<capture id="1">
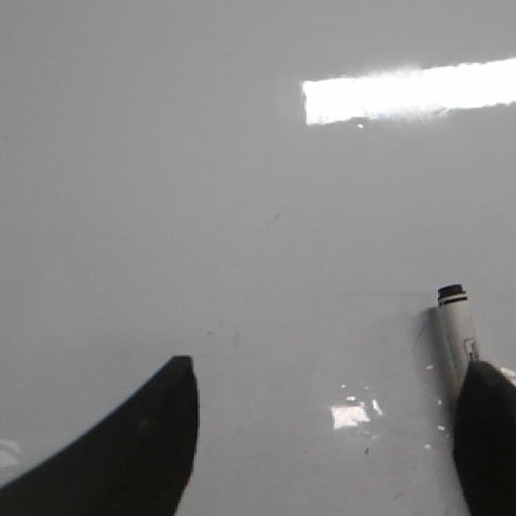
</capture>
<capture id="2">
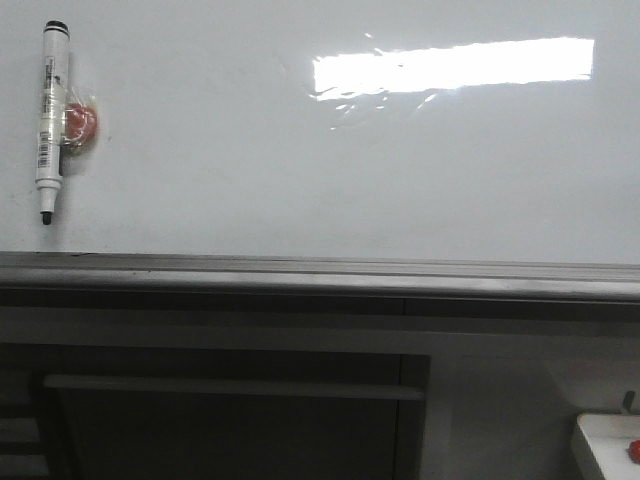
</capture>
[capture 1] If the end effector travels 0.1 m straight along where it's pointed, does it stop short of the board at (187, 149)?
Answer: yes
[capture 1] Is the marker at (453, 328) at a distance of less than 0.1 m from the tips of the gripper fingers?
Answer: no
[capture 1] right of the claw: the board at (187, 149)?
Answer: no
